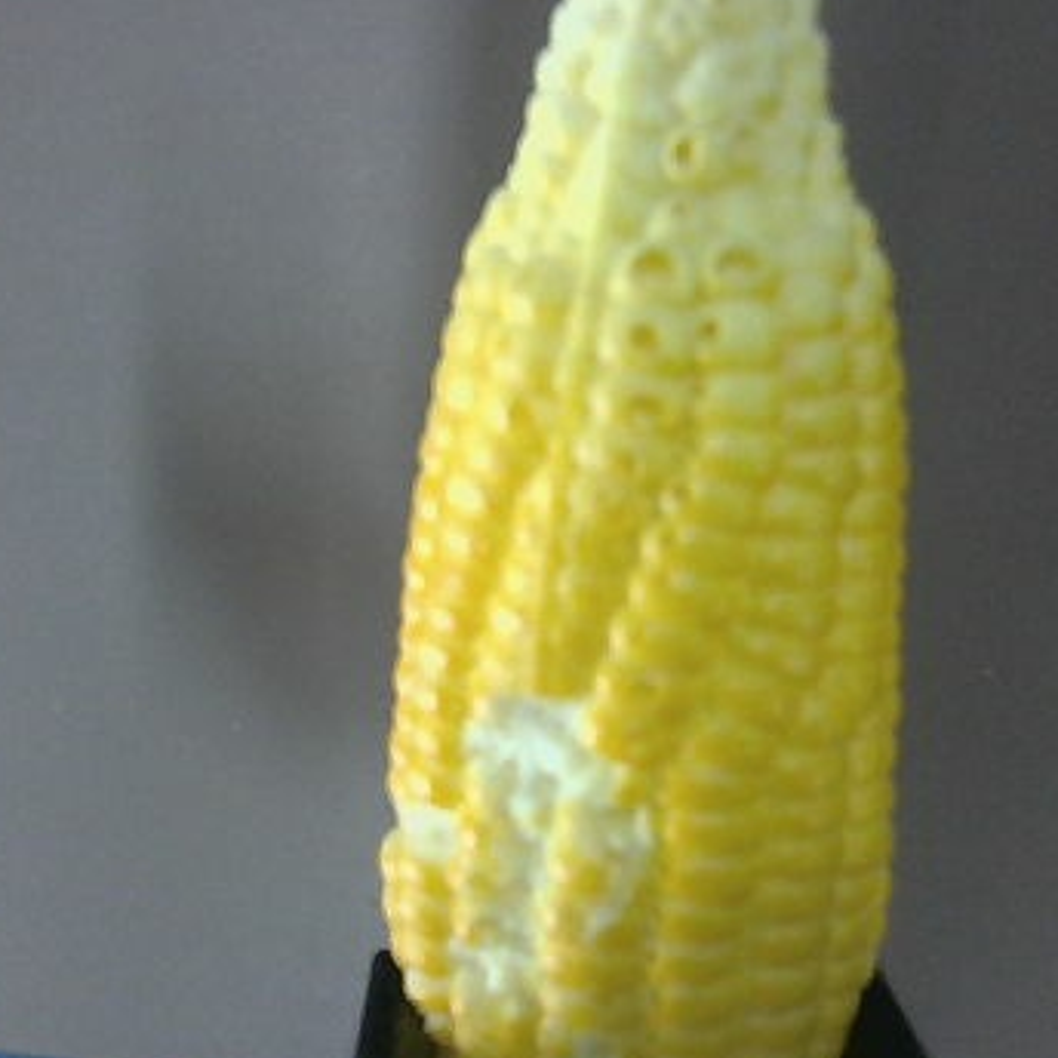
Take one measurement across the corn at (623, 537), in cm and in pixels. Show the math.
Physical size ≈ 4.4 cm
Endpoints: (410, 525), (904, 553)
Size in the image = sqrt((904 - 410)^2 + (553 - 525)^2) = 495 px
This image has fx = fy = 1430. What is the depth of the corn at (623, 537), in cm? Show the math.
Depth = focal length * physical size / size in the image = 1430 * 4.4 / 495 = 12.7 cm
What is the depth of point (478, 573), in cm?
12.2
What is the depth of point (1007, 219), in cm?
17.7
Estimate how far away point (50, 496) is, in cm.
19.1
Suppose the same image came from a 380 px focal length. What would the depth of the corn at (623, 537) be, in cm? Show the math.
Depth = focal length * physical size / size in the image = 380 * 4.4 / 495 = 3.4 cm
